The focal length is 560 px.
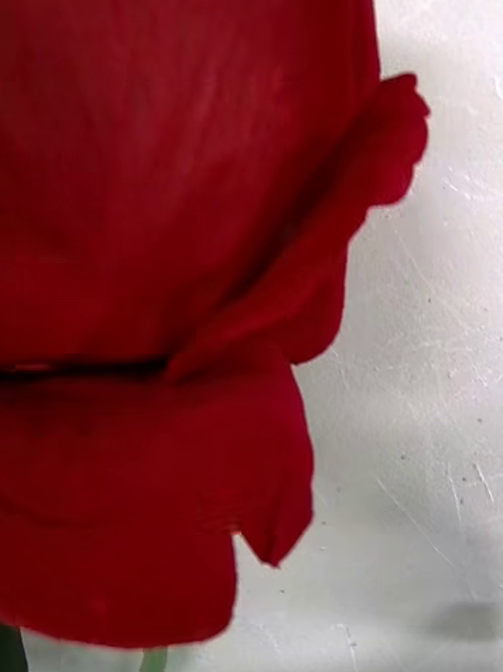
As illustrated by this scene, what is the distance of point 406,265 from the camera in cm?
9.6

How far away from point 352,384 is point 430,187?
0.119 feet

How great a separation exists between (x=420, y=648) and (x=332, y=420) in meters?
0.050

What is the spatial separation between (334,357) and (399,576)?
1.76 inches

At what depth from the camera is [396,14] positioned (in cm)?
9.1

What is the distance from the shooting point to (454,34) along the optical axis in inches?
3.60

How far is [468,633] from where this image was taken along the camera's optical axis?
4.16 inches

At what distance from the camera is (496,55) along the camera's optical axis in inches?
3.62

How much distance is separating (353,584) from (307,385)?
0.132 feet

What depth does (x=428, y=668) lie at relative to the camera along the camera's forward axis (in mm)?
107

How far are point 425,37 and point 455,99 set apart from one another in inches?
0.43

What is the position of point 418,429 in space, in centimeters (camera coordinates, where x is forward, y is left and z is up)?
(10.0, -3.1, -1.7)

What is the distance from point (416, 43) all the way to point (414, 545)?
3.48 inches

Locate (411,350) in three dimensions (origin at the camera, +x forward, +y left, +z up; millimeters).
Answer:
(98, -28, -3)

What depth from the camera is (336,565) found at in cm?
10.4

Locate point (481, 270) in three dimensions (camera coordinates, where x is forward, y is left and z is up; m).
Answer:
(0.097, -0.040, 0.011)

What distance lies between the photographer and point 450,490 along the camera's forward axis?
102 mm

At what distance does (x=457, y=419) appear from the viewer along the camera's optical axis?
0.329 feet
